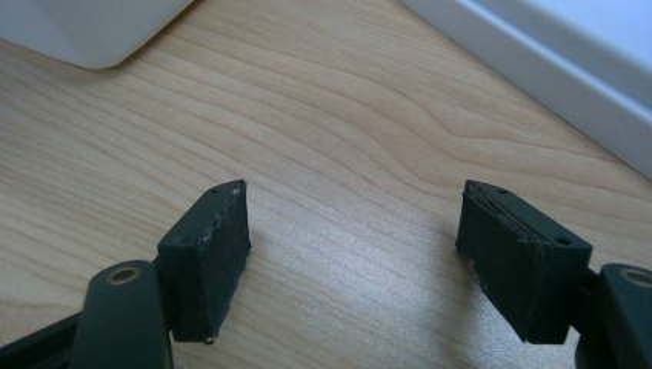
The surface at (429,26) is 0cm above the table.
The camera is 10cm above the table.
